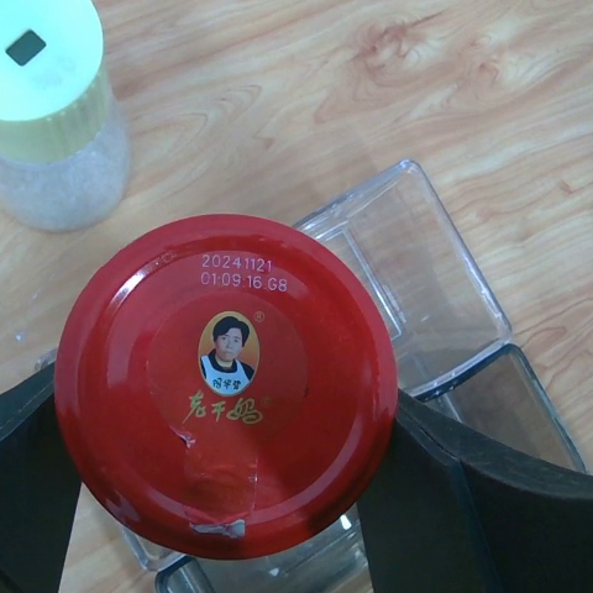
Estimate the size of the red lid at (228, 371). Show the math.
Physical span ≈ 6.3 cm
Edge pixels: (184, 551), (267, 220)
Apparent span = √((267 - 184)² + (551 - 220)²) = 341 px
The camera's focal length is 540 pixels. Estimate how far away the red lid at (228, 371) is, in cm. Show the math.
Distance from the camera = focal length × physical span / apparent span = 540 × 6.3 / 341 = 10.0 cm
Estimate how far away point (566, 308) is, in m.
0.28
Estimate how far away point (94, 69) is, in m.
0.14
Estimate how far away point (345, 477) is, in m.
0.10
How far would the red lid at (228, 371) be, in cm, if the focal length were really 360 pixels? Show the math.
Distance from the camera = focal length × physical span / apparent span = 360 × 6.3 / 341 = 6.7 cm
